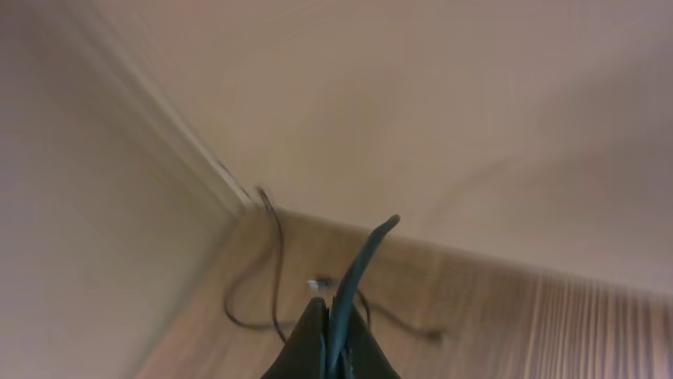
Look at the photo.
Looking at this photo, is the point at (25, 282) or the point at (274, 236) farther from where the picture was taken? Return JSON. Answer: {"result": "point at (274, 236)"}
